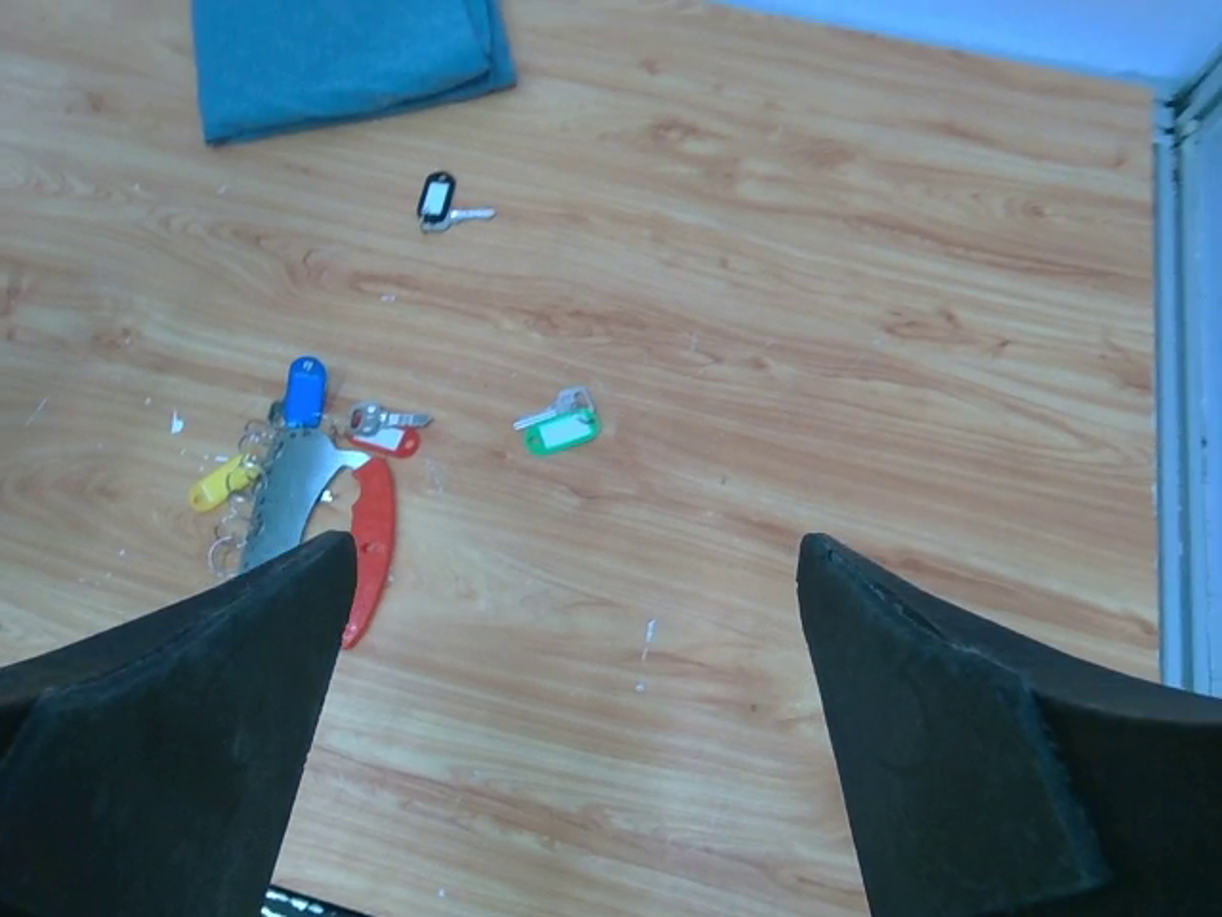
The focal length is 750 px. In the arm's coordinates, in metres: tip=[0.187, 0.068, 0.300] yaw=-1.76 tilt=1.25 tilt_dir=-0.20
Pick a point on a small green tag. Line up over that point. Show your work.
Small green tag: pixel (575, 428)
Going straight down, the gripper lands at: (582, 682)
Gap right in the picture ≈ -0.006 m
Gap up in the picture ≈ 0.156 m
Picture right, in the arm's axes = (cos(yaw), sin(yaw)) = (cos(-1.76), sin(-1.76)) = (-0.188, -0.982)
Picture up, in the arm's axes = (-sin(yaw), cos(yaw)) = (0.982, -0.188)
Move = gap right × picture right + gap up × picture up = -0.006 × (-0.188, -0.982) + 0.156 × (0.982, -0.188) = (0.154, -0.023) m
Target = tip + move = (0.187, 0.068) + (0.154, -0.023) = (0.341, 0.045) m
Distance to move = √(0.154² + (-0.023)²) = 0.156 m
Lined up already (within 0.02 m)? 0.156 ≥ 0.02, so no
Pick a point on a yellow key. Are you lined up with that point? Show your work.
Yellow key: pixel (235, 476)
Going straight down, the gripper lands at: (582, 682)
Gap right in the picture ≈ -0.219 m
Gap up in the picture ≈ 0.122 m
Picture right, in the arm's axes = (cos(yaw), sin(yaw)) = (cos(-1.76), sin(-1.76)) = (-0.188, -0.982)
Picture up, in the arm's axes = (-sin(yaw), cos(yaw)) = (0.982, -0.188)
Move = gap right × picture right + gap up × picture up = -0.219 × (-0.188, -0.982) + 0.122 × (0.982, -0.188) = (0.161, 0.192) m
Target = tip + move = (0.187, 0.068) + (0.161, 0.192) = (0.348, 0.260) m
Distance to move = √(0.161² + 0.192²) = 0.251 m
Lined up (within 0.02 m)? 0.251 ≥ 0.02, so no
